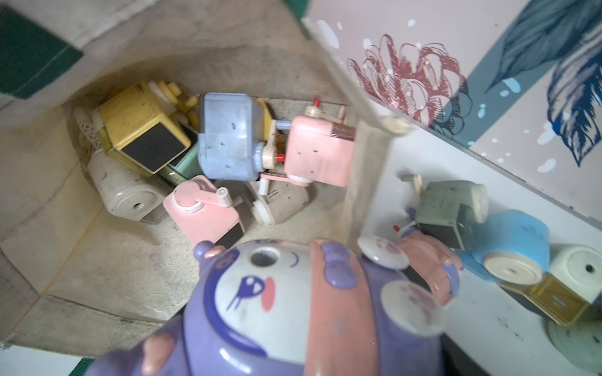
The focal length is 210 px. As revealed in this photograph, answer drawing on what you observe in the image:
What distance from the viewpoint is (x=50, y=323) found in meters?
0.161

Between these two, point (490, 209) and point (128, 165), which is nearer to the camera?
point (128, 165)

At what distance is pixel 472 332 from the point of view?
10.48 inches

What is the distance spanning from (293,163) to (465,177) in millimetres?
335

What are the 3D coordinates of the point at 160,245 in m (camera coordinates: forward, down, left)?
(0.269, 0.072, 0.177)

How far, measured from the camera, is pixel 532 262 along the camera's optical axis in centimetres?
23.1

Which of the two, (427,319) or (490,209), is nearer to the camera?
(427,319)

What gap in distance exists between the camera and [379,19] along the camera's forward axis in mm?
392

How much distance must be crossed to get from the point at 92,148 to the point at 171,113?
0.084 metres

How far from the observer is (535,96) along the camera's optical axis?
336 mm

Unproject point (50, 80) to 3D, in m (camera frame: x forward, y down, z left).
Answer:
(0.105, -0.049, 0.124)

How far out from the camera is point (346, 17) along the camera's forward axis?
42.1 cm

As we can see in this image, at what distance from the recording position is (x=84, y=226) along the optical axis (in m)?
0.214

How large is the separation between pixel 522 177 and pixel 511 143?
0.075m

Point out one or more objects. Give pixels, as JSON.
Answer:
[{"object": "purple sharpener", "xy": [277, 309]}]

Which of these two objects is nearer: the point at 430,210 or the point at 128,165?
the point at 128,165

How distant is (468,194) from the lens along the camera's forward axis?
27.1 centimetres

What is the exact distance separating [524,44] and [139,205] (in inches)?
21.72
